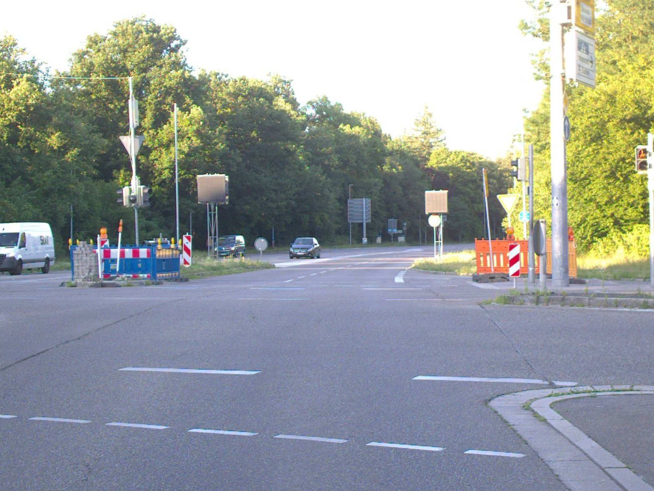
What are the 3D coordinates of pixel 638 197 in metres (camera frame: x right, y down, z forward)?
(12.78, -1.95, 58.97)

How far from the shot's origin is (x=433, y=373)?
45.3 feet

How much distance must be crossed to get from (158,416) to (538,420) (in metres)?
2.90

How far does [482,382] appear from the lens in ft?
42.7

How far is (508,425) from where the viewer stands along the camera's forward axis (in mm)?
10451

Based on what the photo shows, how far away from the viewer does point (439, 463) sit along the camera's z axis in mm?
8926

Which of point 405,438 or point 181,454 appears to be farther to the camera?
point 405,438

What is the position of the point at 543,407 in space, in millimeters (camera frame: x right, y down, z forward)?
(1733, 1286, 11494)

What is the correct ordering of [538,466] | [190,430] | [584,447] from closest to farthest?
[538,466], [584,447], [190,430]

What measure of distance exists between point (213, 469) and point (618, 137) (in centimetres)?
5445

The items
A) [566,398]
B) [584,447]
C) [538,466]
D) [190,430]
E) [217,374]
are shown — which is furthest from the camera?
[217,374]

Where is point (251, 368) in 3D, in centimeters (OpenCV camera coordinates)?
(-75, 123, 1442)

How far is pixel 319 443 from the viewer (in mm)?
9624

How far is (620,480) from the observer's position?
8.43m

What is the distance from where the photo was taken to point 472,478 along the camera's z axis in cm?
845

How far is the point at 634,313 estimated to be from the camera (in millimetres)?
21578

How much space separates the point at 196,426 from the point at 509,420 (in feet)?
7.67

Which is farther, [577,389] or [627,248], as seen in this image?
[627,248]

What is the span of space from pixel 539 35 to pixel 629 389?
6852 cm

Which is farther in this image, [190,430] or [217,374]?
[217,374]

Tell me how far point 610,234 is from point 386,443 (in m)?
55.7

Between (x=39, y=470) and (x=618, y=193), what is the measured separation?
174 ft

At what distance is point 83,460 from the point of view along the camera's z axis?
9.10 m
